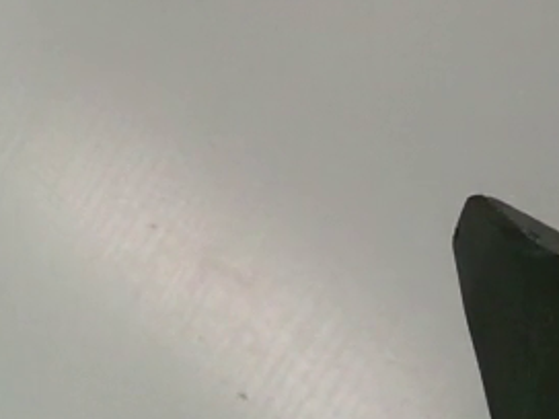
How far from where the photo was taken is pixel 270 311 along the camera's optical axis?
297mm

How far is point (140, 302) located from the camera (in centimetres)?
31.9

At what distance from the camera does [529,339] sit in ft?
0.402

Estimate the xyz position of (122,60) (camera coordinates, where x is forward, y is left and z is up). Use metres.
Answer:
(0.311, 0.057, 0.053)

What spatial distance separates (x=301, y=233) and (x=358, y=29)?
0.067 meters

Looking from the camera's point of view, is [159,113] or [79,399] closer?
[159,113]

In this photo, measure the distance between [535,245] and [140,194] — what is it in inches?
8.29

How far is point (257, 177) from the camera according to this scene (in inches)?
11.53

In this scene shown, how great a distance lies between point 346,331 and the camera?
0.940ft

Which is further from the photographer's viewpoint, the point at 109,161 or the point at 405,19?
the point at 109,161

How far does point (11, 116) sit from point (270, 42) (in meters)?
0.115

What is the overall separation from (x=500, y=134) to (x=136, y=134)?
0.414ft

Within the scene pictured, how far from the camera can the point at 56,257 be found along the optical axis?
0.334m

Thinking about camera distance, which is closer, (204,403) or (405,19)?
(405,19)

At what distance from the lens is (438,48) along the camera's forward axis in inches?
10.32

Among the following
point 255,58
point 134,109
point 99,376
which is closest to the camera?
point 255,58

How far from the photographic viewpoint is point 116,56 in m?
0.312

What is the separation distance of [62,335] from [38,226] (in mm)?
42

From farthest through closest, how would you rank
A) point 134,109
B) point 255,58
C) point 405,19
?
point 134,109 → point 255,58 → point 405,19

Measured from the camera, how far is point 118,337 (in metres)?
0.326

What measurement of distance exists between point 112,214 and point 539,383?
22.2 cm

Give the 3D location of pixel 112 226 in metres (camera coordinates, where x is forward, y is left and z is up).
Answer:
(0.321, 0.062, -0.006)

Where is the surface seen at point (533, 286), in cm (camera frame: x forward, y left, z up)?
(12.1, -3.3, -1.0)
